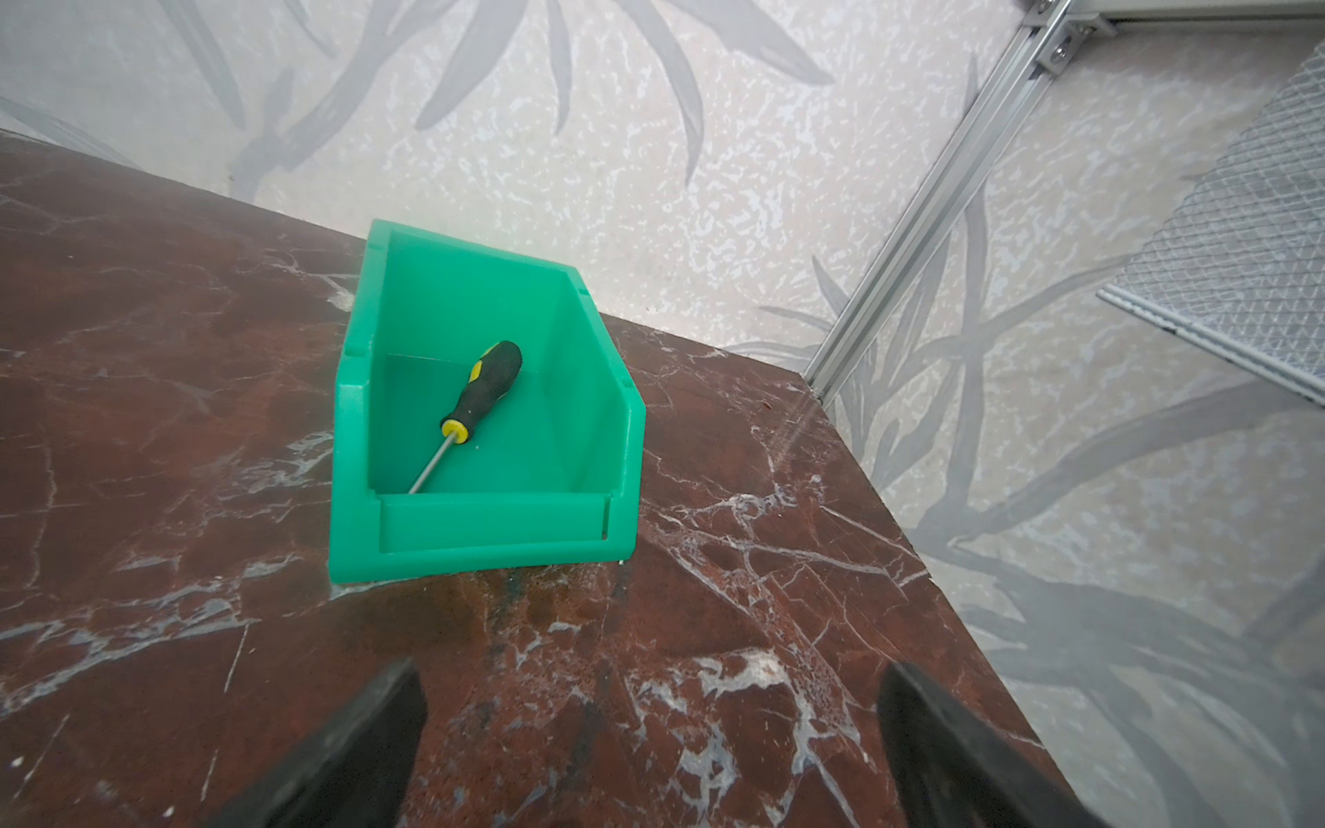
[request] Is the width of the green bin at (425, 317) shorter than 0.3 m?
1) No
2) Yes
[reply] 2) Yes
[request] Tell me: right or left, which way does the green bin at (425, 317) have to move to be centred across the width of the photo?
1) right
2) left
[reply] 1) right
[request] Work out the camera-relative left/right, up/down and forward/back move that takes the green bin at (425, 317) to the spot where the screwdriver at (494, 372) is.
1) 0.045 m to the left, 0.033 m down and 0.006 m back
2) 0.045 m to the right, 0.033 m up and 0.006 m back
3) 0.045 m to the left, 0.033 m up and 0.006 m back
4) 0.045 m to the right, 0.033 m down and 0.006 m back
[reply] 4) 0.045 m to the right, 0.033 m down and 0.006 m back
